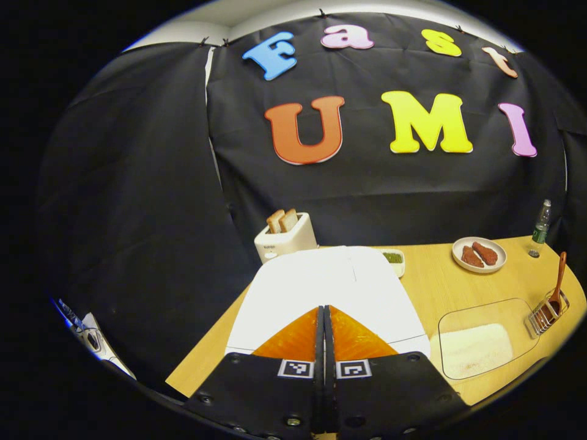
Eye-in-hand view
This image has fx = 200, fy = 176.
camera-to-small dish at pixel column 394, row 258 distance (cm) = 54.8
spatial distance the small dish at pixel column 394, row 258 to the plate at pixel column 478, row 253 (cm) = 31.1
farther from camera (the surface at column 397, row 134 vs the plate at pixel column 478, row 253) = surface at column 397, row 134
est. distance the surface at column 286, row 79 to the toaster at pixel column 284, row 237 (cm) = 74.1
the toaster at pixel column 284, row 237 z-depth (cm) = 51.2
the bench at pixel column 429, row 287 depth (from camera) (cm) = 38.8
